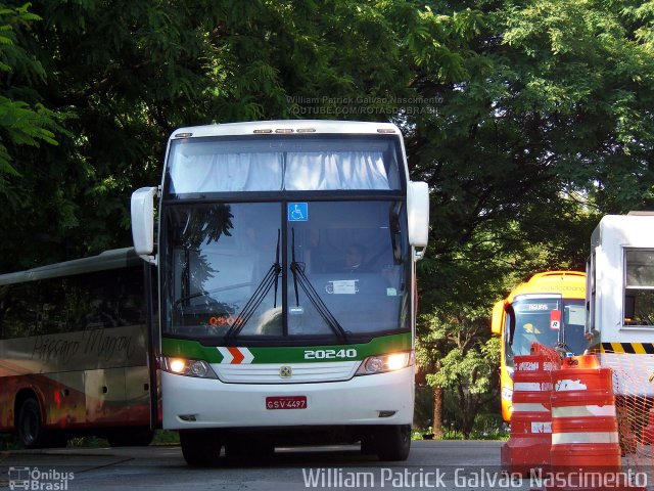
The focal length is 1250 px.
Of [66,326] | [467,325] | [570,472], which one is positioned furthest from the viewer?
[467,325]

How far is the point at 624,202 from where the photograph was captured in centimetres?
2438

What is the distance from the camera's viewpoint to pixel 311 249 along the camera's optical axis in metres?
12.6

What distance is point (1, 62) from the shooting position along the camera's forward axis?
10297 mm

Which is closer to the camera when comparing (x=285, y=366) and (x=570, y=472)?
(x=570, y=472)

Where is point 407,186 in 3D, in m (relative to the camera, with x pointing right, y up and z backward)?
(0.81, 0.60, -12.73)

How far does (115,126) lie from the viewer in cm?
1789

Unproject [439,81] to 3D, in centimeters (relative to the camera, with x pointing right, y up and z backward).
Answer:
(217, 316, -2414)

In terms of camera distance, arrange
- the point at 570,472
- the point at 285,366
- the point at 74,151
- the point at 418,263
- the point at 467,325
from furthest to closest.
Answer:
1. the point at 467,325
2. the point at 418,263
3. the point at 74,151
4. the point at 285,366
5. the point at 570,472

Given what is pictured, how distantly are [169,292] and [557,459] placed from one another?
5.20 meters

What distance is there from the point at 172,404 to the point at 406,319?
245 cm

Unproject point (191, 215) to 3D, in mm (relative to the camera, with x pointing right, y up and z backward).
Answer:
(-1387, 309, -12844)

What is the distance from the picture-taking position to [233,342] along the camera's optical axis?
1223 cm

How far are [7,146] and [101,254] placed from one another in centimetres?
959

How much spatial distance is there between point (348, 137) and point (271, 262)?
1.65 m

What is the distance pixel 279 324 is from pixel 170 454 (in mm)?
6070

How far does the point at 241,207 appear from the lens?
1275 cm

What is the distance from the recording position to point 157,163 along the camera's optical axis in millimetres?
19516

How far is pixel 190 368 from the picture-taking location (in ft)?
40.4

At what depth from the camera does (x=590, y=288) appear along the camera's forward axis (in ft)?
57.5

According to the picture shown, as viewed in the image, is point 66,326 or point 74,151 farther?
point 66,326

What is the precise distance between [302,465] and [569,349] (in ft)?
44.3

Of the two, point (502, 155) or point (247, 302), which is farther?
point (502, 155)
